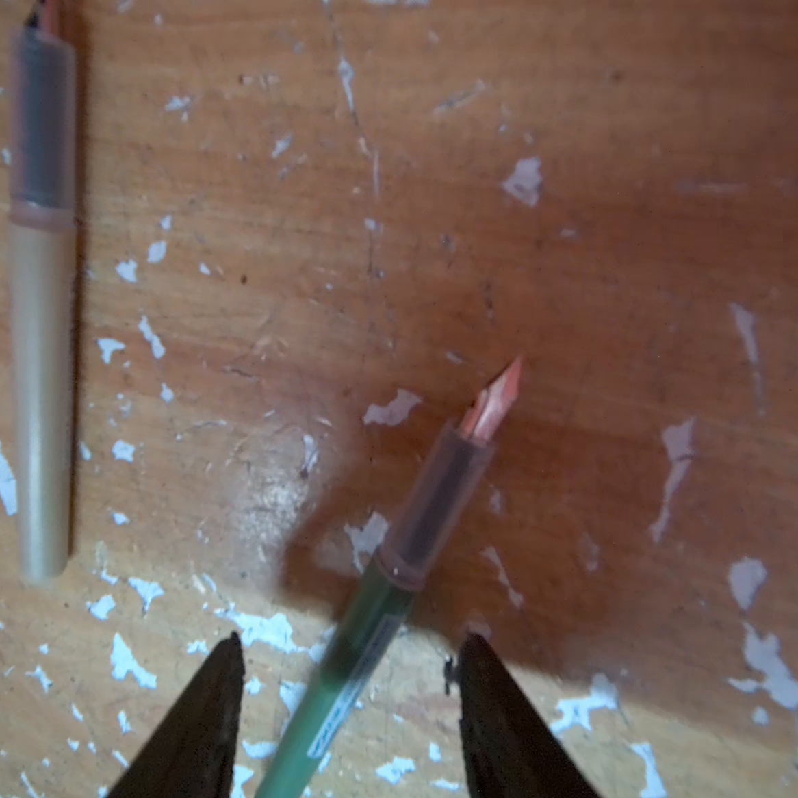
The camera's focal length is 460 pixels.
To grab the tan pen seen at <40, 53> from the side while staying clear of the green pen seen at <396, 571>, approach from its left or right side, camera's view? Answer in JSON.
Answer:
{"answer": "left"}
Would denying that the green pen seen at <396, 571> is to the right of the tan pen seen at <40, 53> be a mistake? Answer in JSON.
Answer:
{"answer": "yes"}
